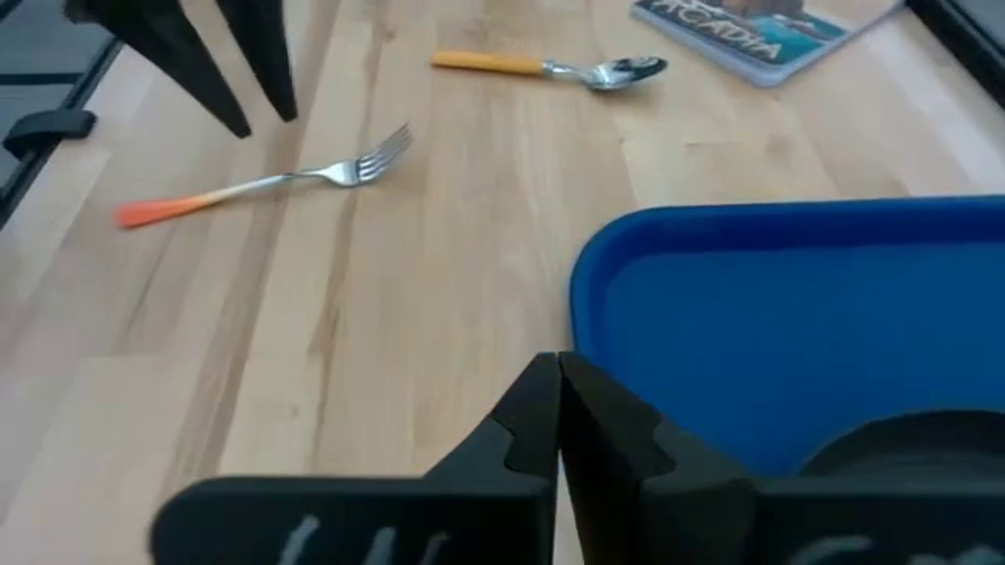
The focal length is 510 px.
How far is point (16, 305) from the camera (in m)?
0.294
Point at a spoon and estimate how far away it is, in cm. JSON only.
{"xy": [616, 72], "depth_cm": 39.5}
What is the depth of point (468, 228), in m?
0.325
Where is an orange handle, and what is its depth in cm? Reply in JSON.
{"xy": [522, 65], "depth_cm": 41.0}
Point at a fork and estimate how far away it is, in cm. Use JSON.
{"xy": [357, 171], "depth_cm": 35.1}
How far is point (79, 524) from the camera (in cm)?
22.9
